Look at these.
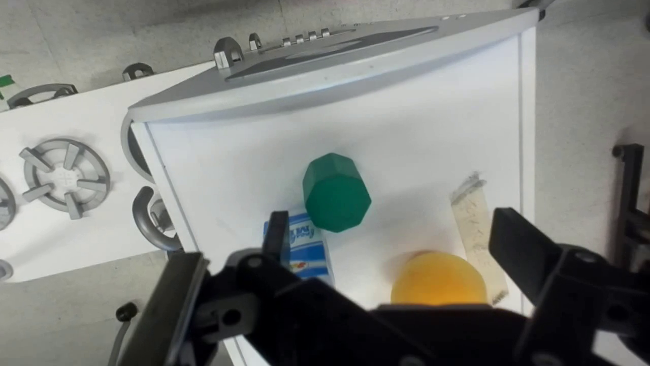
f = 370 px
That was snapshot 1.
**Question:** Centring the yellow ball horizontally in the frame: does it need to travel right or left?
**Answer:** Left.

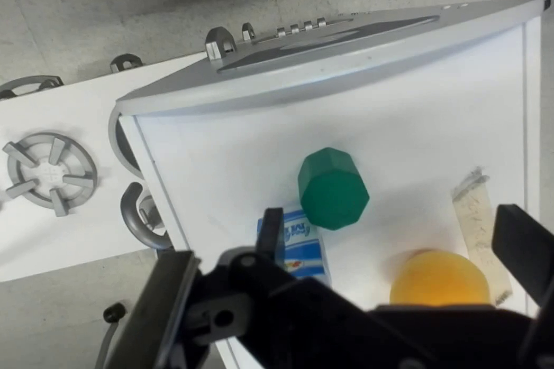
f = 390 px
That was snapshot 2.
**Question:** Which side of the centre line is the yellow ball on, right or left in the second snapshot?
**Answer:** Right.

